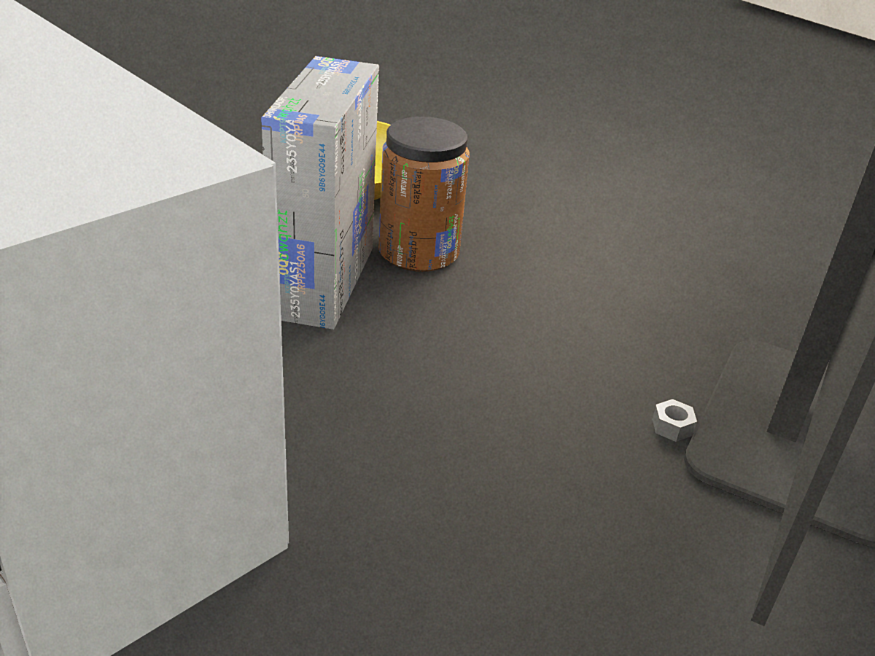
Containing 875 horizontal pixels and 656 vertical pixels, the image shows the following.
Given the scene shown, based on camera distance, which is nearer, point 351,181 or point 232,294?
point 232,294

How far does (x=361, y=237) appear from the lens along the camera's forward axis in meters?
0.939

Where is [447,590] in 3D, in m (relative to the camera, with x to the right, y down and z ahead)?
(0.007, 0.185, 0.641)

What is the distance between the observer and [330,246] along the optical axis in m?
0.827

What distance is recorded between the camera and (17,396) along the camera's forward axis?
0.442 m

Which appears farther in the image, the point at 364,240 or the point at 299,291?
the point at 364,240

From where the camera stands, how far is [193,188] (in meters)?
0.458

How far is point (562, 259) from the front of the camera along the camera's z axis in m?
1.020

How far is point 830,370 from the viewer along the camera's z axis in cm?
69.1

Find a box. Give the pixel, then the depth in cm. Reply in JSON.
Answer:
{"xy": [323, 185], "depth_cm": 79.3}

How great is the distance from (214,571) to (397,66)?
104.6 cm

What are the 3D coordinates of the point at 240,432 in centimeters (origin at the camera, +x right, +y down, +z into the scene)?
(-12.3, 6.5, 56.7)

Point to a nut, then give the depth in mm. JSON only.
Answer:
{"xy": [674, 420], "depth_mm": 782}

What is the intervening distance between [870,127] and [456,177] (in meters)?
0.829

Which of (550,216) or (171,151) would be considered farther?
(550,216)

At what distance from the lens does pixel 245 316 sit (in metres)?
0.523

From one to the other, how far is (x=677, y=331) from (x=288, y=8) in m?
1.094

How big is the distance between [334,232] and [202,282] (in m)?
0.337

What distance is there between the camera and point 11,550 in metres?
0.484
